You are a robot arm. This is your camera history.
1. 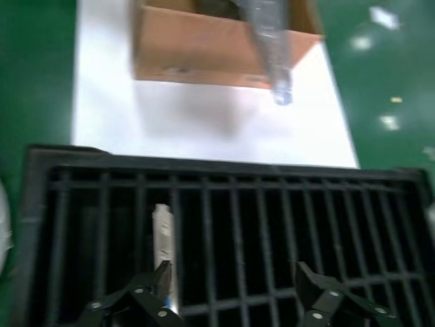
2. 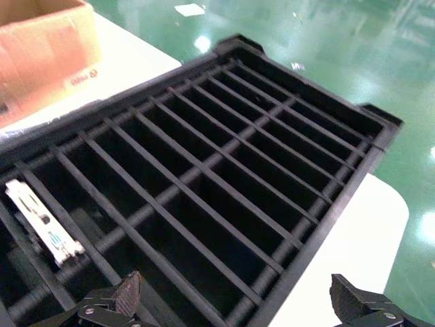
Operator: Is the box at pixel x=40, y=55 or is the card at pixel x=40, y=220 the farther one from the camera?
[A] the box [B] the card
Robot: A
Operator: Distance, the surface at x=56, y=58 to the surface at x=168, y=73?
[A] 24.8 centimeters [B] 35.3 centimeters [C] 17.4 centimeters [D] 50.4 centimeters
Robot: A
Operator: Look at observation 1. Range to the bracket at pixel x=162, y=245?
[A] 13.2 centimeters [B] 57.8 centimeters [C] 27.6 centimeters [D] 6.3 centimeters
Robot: C
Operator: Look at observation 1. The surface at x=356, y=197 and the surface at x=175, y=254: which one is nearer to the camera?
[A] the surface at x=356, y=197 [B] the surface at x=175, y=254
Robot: B
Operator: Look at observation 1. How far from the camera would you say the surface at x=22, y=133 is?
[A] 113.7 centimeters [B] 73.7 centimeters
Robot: B
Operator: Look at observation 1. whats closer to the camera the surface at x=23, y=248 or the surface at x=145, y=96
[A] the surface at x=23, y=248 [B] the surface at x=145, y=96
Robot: A
